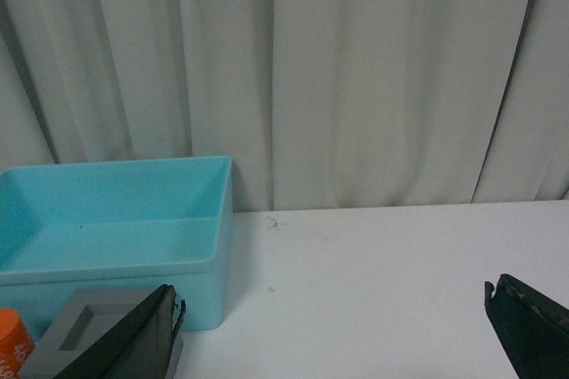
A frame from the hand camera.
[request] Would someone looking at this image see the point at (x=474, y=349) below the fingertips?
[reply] yes
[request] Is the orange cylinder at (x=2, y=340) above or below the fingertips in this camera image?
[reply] below
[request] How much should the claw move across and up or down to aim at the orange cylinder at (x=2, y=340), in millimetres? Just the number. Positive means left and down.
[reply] (240, 187)
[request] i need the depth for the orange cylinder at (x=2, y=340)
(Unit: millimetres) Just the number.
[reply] 315
